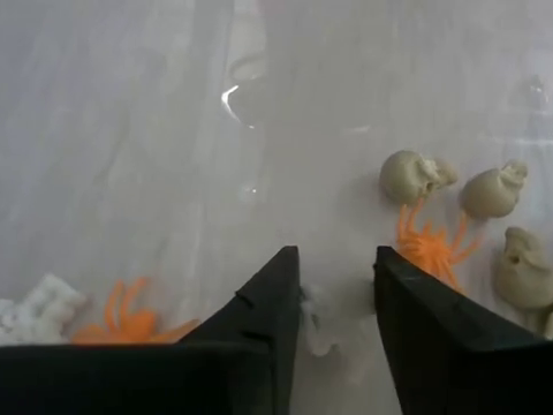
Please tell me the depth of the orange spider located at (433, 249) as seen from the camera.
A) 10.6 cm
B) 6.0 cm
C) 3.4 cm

A

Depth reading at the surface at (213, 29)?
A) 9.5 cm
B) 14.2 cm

B

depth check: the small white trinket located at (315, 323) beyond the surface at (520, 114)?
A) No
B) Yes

A

